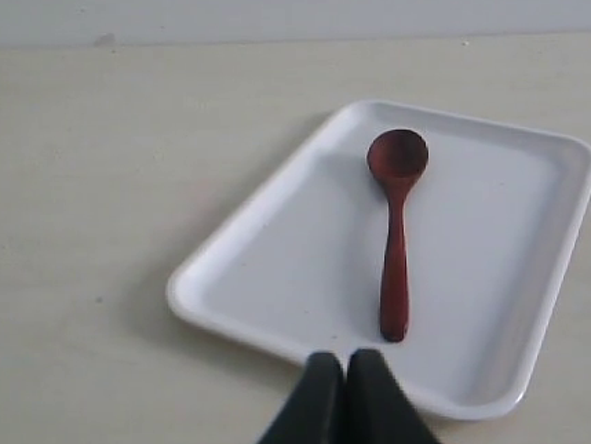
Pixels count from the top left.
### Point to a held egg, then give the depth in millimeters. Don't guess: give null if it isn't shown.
null

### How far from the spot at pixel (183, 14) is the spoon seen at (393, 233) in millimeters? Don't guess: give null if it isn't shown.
~359 millimeters

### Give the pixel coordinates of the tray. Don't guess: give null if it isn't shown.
(312, 248)

